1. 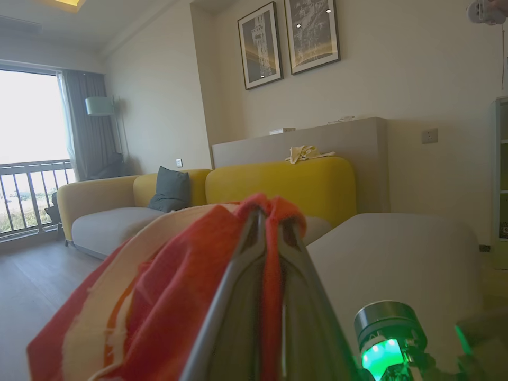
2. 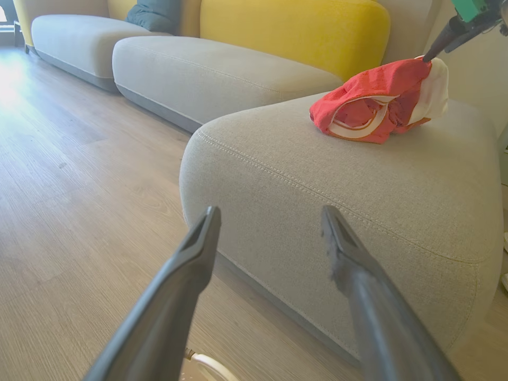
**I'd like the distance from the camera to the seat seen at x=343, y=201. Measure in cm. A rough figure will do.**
around 35 cm

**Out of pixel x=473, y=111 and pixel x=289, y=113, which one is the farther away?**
pixel x=473, y=111

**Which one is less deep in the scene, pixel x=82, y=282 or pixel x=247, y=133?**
pixel x=247, y=133

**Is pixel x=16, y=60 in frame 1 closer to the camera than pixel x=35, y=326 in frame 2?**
no

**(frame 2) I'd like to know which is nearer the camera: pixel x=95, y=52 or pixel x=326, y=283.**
pixel x=326, y=283

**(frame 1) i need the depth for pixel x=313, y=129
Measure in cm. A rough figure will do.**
around 159 cm

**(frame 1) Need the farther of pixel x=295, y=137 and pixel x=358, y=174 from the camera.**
pixel x=295, y=137

